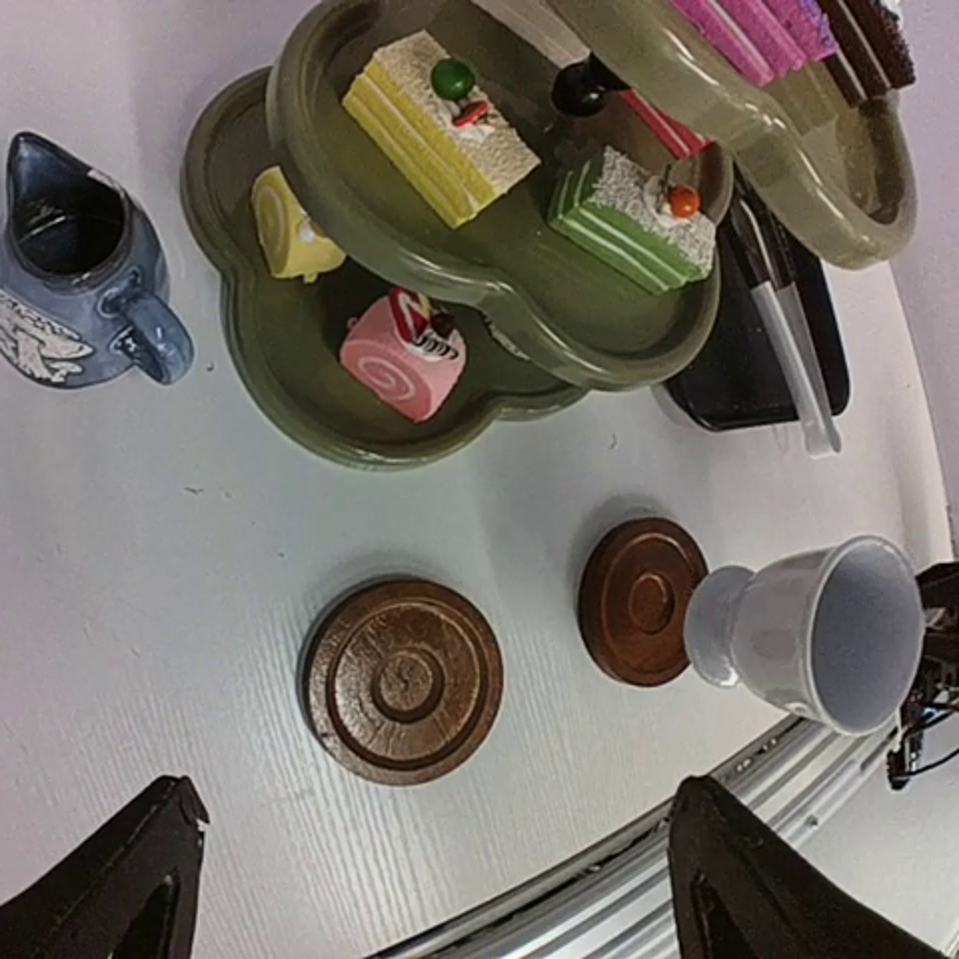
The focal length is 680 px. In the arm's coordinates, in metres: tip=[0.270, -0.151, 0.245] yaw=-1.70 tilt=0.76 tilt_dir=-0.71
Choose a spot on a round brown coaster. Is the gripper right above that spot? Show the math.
Round brown coaster: pixel (404, 668)
Going straight down, the gripper lands at: (205, 658)
Gap right in the image ≈ 0.102 m
Gap up in the image ≈ -0.006 m
Image right, in the arm's axes = (cos(yaw), sin(yaw)) = (cos(-1.70), sin(-1.70)) = (-0.129, -0.992)
Image up, in the arm's axes = (-sin(yaw), cos(yaw)) = (0.992, -0.129)
Move = gap right × image right + gap up × image up = 0.102 × (-0.129, -0.992) + (-0.006) × (0.992, -0.129) = (-0.019, -0.100) m
New position = tip + move = (0.270, -0.151) + (-0.019, -0.100) = (0.251, -0.251) m
Length of the move = √((-0.019)² + (-0.100)²) = 0.102 m
Lined up (within 0.02 m)? 0.102 ≥ 0.02, so no
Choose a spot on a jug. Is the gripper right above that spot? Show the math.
Jug: pixel (74, 310)
Going straight down, the gripper lands at: (205, 658)
Gap right in the image ≈ -0.070 m
Gap up in the image ≈ 0.138 m
Image right, in the arm's axes = (cos(yaw), sin(yaw)) = (cos(-1.70), sin(-1.70)) = (-0.129, -0.992)
Image up, in the arm's axes = (-sin(yaw), cos(yaw)) = (0.992, -0.129)
Move = gap right × image right + gap up × image up = -0.070 × (-0.129, -0.992) + 0.138 × (0.992, -0.129) = (0.146, 0.052) m
New position = tip + move = (0.270, -0.151) + (0.146, 0.052) = (0.416, -0.099) m
Length of the move = √(0.146² + 0.052²) = 0.155 m
Lined up (within 0.02 m)? 0.155 ≥ 0.02, so no
